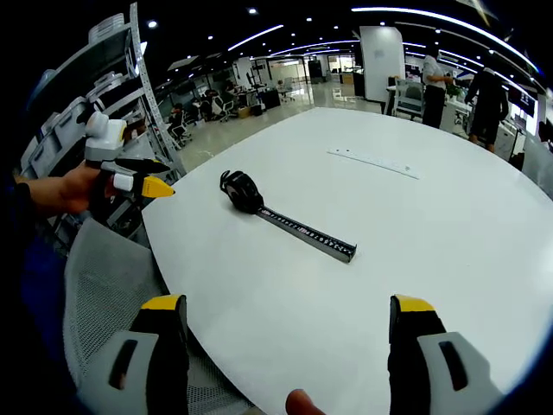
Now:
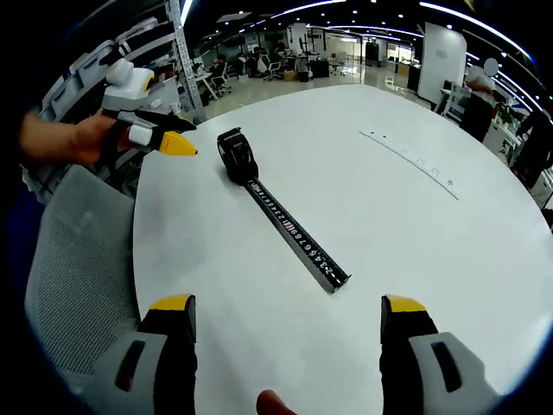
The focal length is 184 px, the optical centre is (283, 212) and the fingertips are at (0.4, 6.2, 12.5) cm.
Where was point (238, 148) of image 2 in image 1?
[248, 185]
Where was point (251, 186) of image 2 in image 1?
[262, 212]
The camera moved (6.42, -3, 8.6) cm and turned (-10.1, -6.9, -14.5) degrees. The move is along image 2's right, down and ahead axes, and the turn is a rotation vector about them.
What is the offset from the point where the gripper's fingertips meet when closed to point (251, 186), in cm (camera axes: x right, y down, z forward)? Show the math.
Match in image 1: (262, 212)
Lens distortion: small
Corrected for the turn = (262, 212) rotated by (10.1, 6.9, 14.5) degrees = (289, 177)
Shift in x = 289 − 251 = 38 px
Pixels from centre = 289 − 283 = 6 px
Depth = (focal length × move right − pixels from centre × move ahead) ÷ shift = (184 × 6.42 − 6 × 8.6) ÷ 38 = (1181.28 − 51.6) ÷ 38 = 1129.68 ÷ 38 = 29.7 cm
Right of the camera = (x − centre x) × depth ÷ focal length = (251 − 283) × 29.7 ÷ 184 = -5.2 cm
Down from the camera = (y − centre y) × depth ÷ focal length = (186 − 212) × 29.7 ÷ 184 = -4.2 cm
From the fingertips = (right, down, depth) − fingertips = (-5.2, -4.2, 29.7) − (0.4, 6.2, 12.5) = (-5.6, -10.4, 17.2) cm
If I closed now, would that point be between the fingertips? no
